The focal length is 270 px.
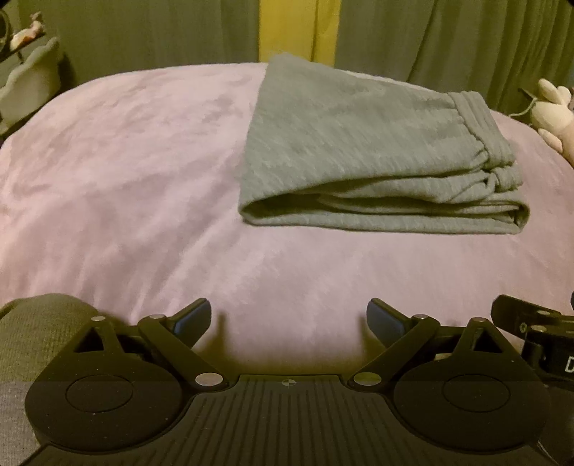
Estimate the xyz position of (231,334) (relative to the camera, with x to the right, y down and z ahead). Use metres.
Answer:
(-0.083, 0.129, 0.342)

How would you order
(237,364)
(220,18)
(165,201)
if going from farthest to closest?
1. (220,18)
2. (165,201)
3. (237,364)

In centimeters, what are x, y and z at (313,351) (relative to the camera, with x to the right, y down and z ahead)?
(2.8, 14.9, 33.3)

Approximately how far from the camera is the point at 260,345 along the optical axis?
337mm

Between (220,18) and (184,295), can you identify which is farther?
(220,18)

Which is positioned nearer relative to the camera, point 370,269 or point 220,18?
point 370,269

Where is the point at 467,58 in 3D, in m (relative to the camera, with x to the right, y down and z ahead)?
(0.860, -0.887, 0.858)

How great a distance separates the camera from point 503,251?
15.60 inches

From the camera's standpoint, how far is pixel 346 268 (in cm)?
39.3

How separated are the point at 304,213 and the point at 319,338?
19.6 centimetres

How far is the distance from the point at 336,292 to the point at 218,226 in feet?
0.71

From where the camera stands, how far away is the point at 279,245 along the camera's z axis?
413mm

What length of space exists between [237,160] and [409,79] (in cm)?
106.7

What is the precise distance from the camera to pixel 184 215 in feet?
1.43

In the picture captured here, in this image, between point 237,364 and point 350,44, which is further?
point 350,44

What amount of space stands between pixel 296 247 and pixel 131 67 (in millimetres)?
1367

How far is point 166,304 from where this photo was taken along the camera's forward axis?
363 mm

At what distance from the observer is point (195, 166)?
490 mm

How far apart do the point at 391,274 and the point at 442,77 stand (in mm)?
1201

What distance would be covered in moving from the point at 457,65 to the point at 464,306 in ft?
4.05

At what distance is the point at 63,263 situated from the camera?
37.7cm

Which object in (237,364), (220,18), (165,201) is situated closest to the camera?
(237,364)

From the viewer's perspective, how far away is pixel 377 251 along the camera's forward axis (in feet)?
1.33
